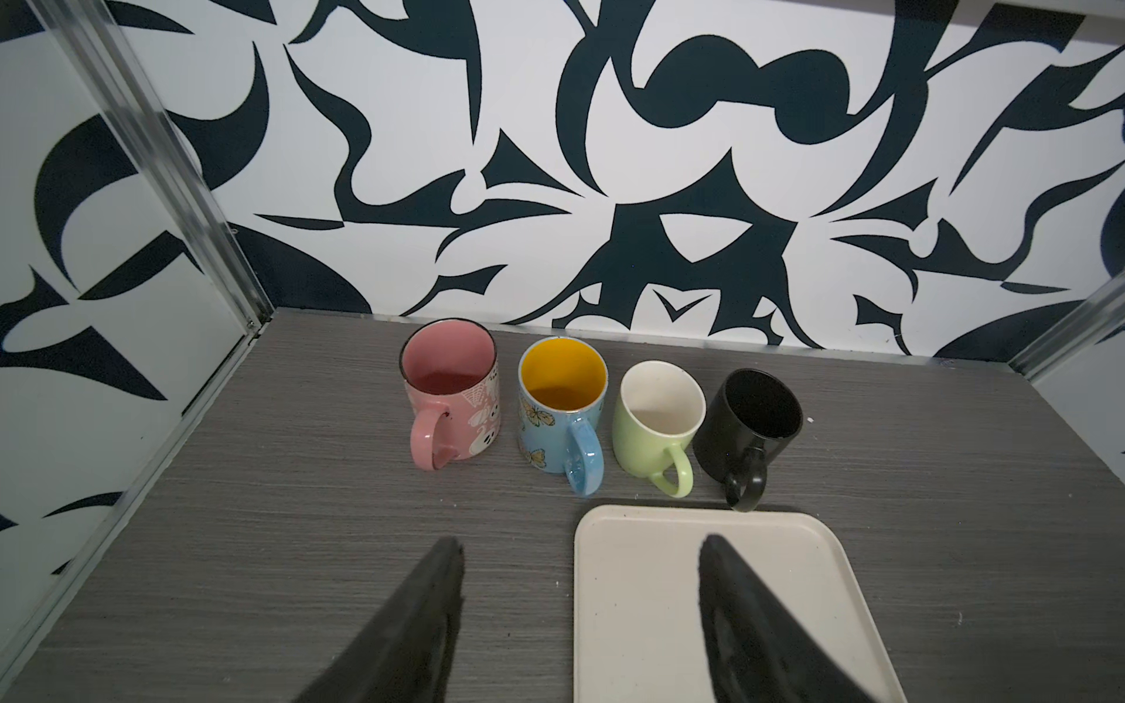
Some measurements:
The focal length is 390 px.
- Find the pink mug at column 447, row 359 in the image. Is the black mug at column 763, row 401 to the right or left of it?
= right
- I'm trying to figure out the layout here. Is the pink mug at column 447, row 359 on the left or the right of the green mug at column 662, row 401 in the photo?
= left
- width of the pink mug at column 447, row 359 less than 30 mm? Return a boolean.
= false
